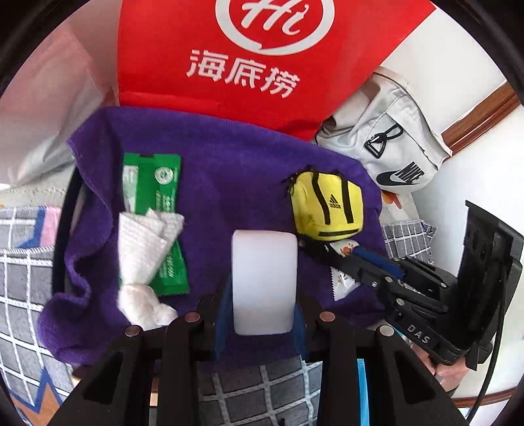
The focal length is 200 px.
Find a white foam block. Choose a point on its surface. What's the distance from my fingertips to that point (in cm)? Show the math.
Where the fingertips would meet: at (258, 280), depth ~ 13.1 cm
White foam block: at (262, 256), depth ~ 9.4 cm
Forward = object depth - fingertip depth = 9.4 - 13.1 = -3.7 cm
Right of the fingertips ~ 0.2 cm
Down from the fingertips ~ -2.1 cm
Straight-line distance = sqrt(forward**2 + right**2 + down**2) = sqrt((-3.7)**2 + 0.2**2 + (-2.1)**2) = 4.3 cm
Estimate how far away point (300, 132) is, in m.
0.21
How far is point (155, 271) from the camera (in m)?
0.13
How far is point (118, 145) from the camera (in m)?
0.14
